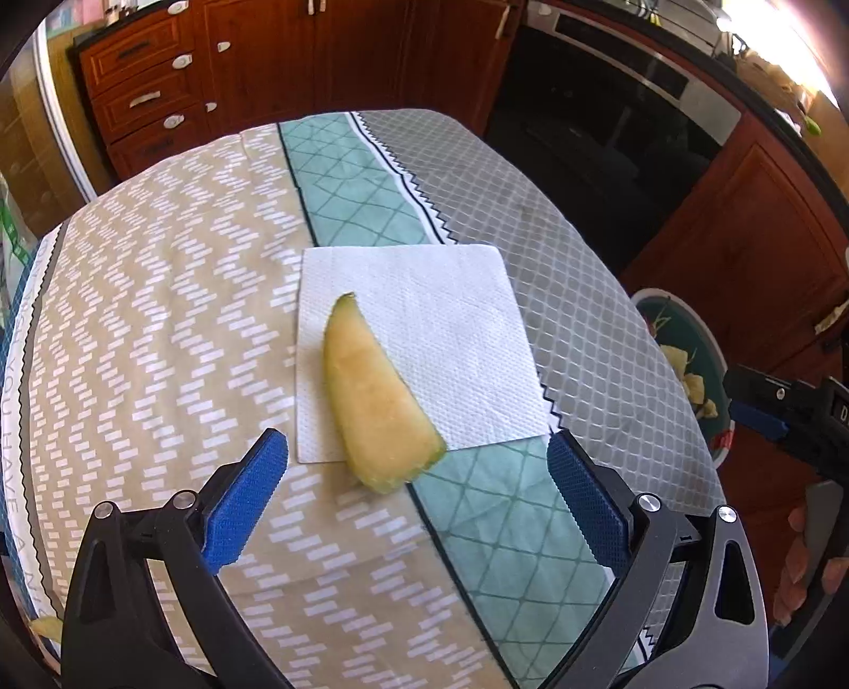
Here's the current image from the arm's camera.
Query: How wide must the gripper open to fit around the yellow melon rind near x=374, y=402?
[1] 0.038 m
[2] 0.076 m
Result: 1
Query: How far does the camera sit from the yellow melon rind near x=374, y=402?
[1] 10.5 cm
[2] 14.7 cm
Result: 2
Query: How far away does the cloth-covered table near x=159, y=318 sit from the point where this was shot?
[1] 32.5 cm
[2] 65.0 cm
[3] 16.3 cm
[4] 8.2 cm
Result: 3
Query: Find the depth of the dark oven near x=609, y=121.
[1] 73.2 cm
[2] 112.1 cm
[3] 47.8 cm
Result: 3
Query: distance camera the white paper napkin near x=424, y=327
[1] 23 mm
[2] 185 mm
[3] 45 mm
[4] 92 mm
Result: 2
